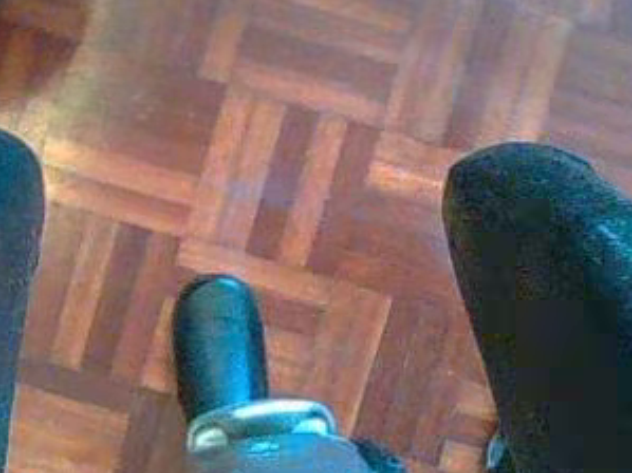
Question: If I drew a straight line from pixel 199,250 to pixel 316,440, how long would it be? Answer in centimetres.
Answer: 30.4

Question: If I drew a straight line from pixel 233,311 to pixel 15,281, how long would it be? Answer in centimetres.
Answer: 56.9

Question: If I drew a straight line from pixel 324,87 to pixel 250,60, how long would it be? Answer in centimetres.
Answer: 6.2

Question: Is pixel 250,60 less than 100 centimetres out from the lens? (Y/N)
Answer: Y

